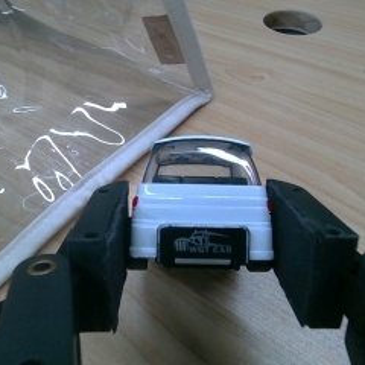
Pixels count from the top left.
Input: What's the distance from my viewpoint to the bag seen at (0, 137) (centimetres)? Leave out the unit.
Output: 19.0
Input: What's the distance between the toy car seen at (198, 200) and the spot at (4, 184) (centimetres)? Leave out the unit.
Output: 12.3
Input: Estimate the distance from the camera to the toy car seen at (198, 200). (in centimetres) Leave out the unit.
Output: 9.1
Input: Estimate depth: the spot at (55, 195). (in centimetres) Leave out the unit.
Output: 16.2
Input: Depth of the spot at (4, 184) from the viewer (centimetres)? Leave out the unit.
Output: 16.7
Input: Now find how far the bag seen at (0, 137) is from the spot at (321, 350). (in centimetres) Leave out the unit.
Output: 19.2
Input: Which has more distance from the camera: the spot at (321, 350) or the spot at (300, 18)?
Output: spot at (300, 18)
Input: Order the spot at (268, 70) and the spot at (225, 148) by distance to the camera: which is closest?
Output: spot at (225, 148)
